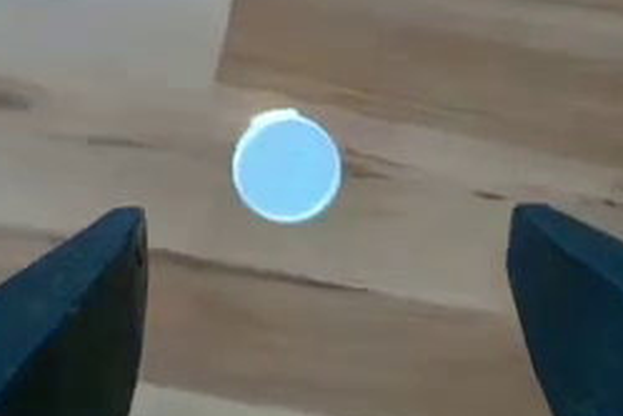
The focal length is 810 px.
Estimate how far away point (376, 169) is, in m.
0.267
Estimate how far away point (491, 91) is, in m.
0.269
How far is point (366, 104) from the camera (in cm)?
26.6
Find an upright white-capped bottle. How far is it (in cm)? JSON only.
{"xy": [286, 169], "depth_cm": 20.1}
